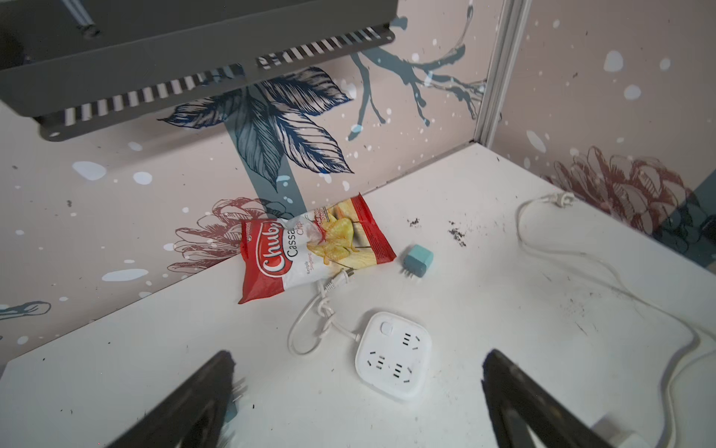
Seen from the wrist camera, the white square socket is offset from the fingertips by 5.6 cm right.
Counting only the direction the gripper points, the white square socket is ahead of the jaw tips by 17.2 cm.
